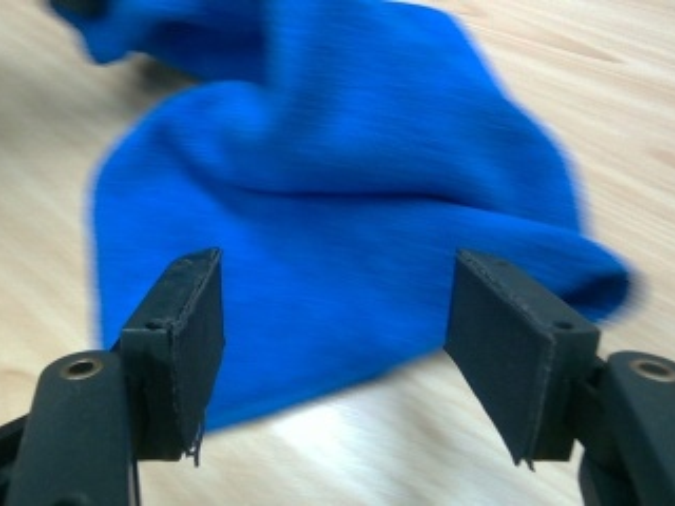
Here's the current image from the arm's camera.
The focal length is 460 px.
Okay, the point at (178, 399) versus the cloth at (349, 211): which one's closer to the camera?
The point at (178, 399)
Okay, the point at (410, 416) versus the point at (182, 51): which one's closer to the camera?
The point at (410, 416)
Okay, the point at (532, 483) versus the point at (254, 192): which one's closer to the camera?
The point at (532, 483)
Depth of the point at (441, 315) from the viewer?
Around 13.5 cm
